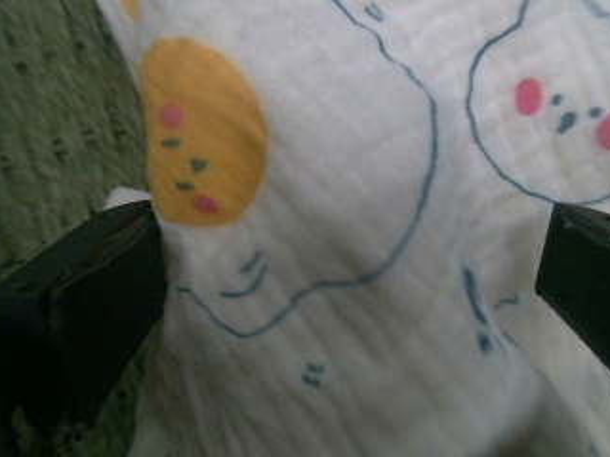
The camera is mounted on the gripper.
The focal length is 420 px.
Operator: Looking at this photo, what's the depth of pixel (x=525, y=33)?
Robot: about 0.09 m
Operator: From the camera, how far is pixel (x=86, y=252)?
Robot: about 0.07 m
Operator: Pixel (x=109, y=299) and pixel (x=2, y=126): which is further from the camera?
Robot: pixel (x=2, y=126)
Operator: Is pixel (x=25, y=107) or pixel (x=500, y=46) the nearer one?
Robot: pixel (x=500, y=46)
Operator: What distance is pixel (x=572, y=299) from the camera at?
Robot: about 0.08 m
Operator: Now find how far pixel (x=572, y=299) is from pixel (x=109, y=299).
Robot: about 0.09 m
